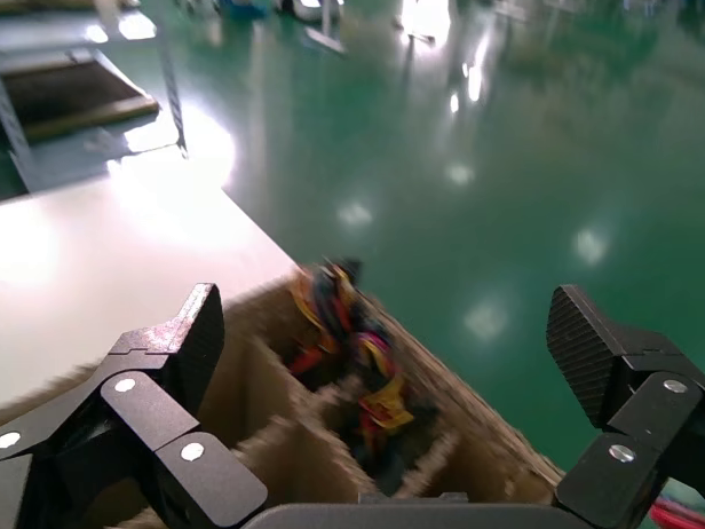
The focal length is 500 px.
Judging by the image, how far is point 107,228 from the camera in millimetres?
893

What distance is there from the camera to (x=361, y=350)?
0.35m

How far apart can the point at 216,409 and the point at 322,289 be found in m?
0.15

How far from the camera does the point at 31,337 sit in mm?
709

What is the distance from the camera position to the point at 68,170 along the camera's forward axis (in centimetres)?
158.1

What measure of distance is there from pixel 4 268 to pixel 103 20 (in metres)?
1.00

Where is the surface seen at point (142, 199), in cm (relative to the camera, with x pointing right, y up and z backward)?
(-40.5, 12.5, -96.0)

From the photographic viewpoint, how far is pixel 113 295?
2.539 feet

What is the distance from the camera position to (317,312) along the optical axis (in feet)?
1.20

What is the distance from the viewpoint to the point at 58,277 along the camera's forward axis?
79.7 cm

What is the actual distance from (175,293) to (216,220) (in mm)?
193

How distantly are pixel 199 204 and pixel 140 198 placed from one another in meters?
0.12

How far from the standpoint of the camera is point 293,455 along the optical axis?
0.36 m

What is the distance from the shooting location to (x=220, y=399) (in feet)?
1.38

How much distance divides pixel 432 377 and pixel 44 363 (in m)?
0.58

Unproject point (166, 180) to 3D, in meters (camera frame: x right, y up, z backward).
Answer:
(-0.377, 0.171, -1.012)

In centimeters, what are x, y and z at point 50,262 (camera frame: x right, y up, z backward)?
(-50.0, 0.3, -82.3)

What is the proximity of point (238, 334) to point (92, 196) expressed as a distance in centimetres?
72.6
